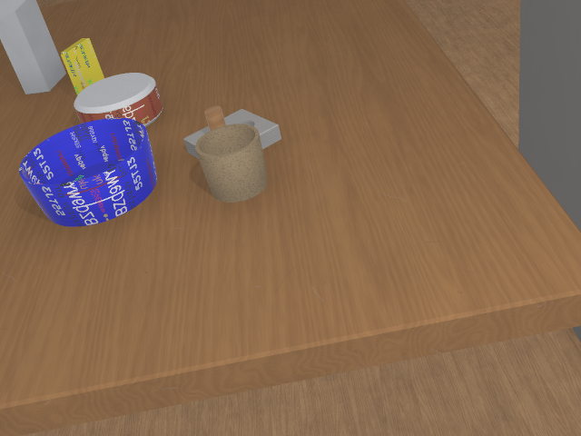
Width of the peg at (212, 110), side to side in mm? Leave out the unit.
15
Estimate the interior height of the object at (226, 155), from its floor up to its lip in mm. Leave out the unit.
41
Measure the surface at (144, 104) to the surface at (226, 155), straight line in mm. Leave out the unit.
197
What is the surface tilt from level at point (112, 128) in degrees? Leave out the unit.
86
